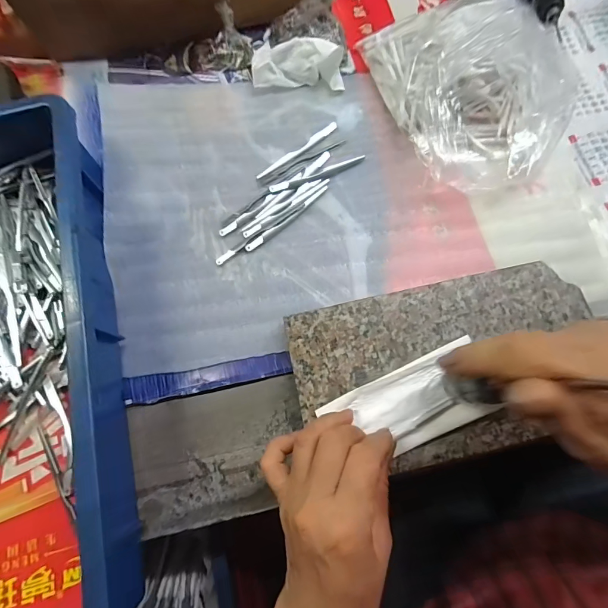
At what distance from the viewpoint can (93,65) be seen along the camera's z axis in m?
0.409

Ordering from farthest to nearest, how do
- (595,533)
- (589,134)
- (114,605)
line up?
(589,134)
(595,533)
(114,605)

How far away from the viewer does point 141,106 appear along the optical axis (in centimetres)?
36.0

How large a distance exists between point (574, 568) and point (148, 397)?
1.190ft

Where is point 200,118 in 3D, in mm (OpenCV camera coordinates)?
(-112, -201, 368)

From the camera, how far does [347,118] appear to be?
37.3 cm

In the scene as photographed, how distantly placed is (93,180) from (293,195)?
0.190 metres

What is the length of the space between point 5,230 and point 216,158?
208mm

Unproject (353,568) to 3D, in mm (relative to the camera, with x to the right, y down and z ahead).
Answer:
(26, 141, 182)

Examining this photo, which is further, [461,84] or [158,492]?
[461,84]

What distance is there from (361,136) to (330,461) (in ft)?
1.046

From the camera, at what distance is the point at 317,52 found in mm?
349

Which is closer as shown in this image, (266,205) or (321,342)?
(321,342)

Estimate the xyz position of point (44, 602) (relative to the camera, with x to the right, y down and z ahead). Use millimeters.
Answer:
(-194, 224, 259)

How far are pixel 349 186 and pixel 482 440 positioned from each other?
255 millimetres

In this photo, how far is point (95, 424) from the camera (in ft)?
0.744

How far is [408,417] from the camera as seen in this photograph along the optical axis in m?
0.250

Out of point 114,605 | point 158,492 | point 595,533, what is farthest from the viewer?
point 595,533

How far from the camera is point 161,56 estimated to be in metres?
0.416

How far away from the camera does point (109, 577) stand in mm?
204

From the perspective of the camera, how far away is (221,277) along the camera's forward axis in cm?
32.8

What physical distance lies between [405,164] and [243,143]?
17.4 centimetres

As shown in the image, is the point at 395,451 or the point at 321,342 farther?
the point at 321,342
